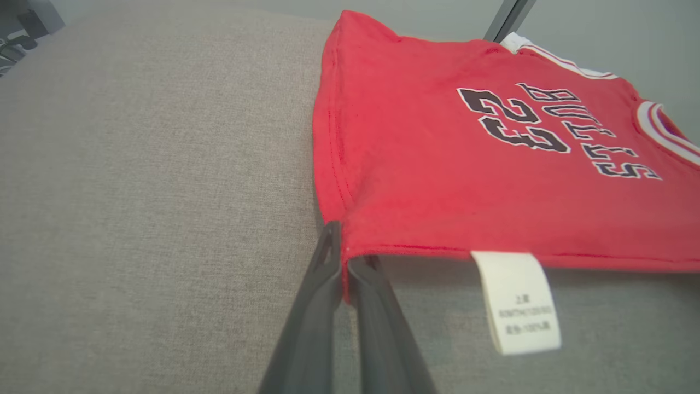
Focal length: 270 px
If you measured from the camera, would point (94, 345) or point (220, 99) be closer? Point (94, 345)
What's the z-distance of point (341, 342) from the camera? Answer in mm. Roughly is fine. 139 mm
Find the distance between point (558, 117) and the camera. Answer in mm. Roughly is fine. 260 mm
